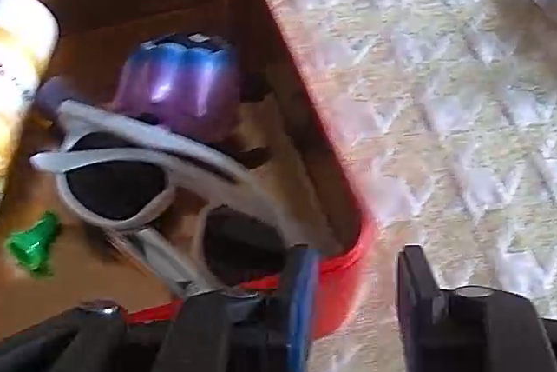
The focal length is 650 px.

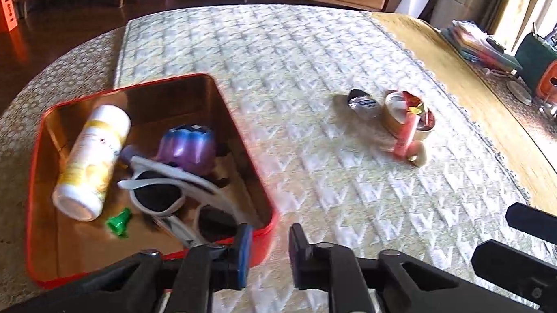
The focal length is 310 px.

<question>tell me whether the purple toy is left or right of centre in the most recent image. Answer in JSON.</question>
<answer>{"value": "left"}</answer>
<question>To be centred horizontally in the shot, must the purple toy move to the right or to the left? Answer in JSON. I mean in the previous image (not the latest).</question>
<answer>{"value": "right"}</answer>
